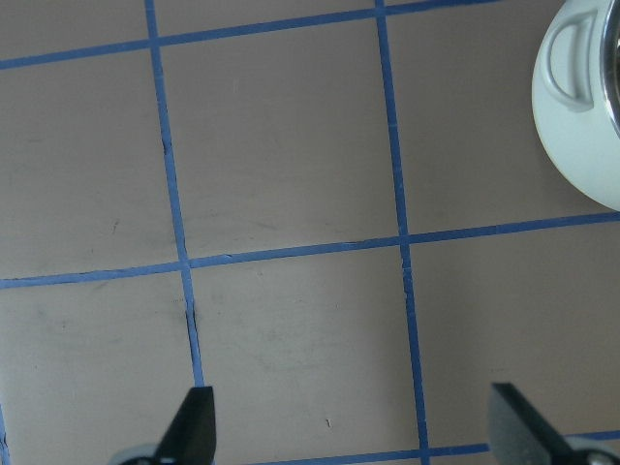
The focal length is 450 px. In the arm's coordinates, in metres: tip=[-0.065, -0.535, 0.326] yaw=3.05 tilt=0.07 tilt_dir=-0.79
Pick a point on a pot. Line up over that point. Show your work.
Pot: pixel (577, 126)
Spot straight below the gripper: (340, 268)
Gap right in the picture ≈ 0.198 m
Gap up in the picture ≈ 0.132 m
Picture right, in the arm's axes = (cos(yaw), sin(yaw)) = (cos(3.05), sin(3.05)) = (-0.996, 0.091)
Picture up, in the arm's axes = (-sin(yaw), cos(yaw)) = (-0.091, -0.996)
Move = gap right · picture right + gap up · picture up = 0.198 · (-0.996, 0.091) + 0.132 · (-0.091, -0.996) = (-0.209, -0.113) m
New position = tip + move = (-0.065, -0.535) + (-0.209, -0.113) = (-0.274, -0.648) m
Length of the move = √((-0.209)² + (-0.113)²) = 0.238 m
Lined up already (within 0.02 m)? 0.238 ≥ 0.02, so no
